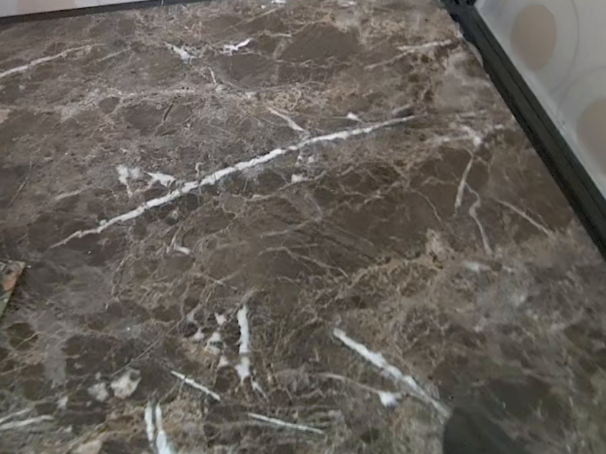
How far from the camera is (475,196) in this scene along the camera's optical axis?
0.37 meters

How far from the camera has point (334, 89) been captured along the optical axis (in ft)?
1.30

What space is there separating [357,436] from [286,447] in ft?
0.12

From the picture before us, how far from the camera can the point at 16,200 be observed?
31.1 cm

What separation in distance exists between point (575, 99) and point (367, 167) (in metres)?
0.21

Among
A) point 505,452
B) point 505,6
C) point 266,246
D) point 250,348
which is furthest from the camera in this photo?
point 505,6

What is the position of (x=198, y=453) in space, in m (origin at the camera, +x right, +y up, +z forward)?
(-0.057, -0.109, 0.265)

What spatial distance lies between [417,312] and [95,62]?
0.989 feet

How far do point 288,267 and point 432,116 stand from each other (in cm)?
16.6

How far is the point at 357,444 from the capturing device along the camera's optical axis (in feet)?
0.93

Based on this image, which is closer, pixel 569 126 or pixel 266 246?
pixel 266 246

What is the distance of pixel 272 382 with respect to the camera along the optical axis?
28.8 centimetres

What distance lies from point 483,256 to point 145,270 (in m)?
0.21

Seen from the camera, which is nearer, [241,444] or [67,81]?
[241,444]

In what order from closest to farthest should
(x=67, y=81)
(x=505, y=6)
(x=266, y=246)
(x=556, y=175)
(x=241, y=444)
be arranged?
(x=241, y=444) < (x=266, y=246) < (x=67, y=81) < (x=556, y=175) < (x=505, y=6)

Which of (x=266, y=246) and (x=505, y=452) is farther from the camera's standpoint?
(x=266, y=246)

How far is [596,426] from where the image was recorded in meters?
0.31

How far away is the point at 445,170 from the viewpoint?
1.226 ft

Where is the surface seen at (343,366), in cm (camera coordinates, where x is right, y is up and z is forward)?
(1.9, -7.1, 30.0)

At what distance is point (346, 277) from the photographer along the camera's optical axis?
324 millimetres

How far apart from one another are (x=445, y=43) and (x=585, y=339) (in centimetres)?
23.5

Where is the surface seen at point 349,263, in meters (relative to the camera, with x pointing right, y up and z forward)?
(0.026, -0.020, 0.330)

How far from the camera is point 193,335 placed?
0.29m
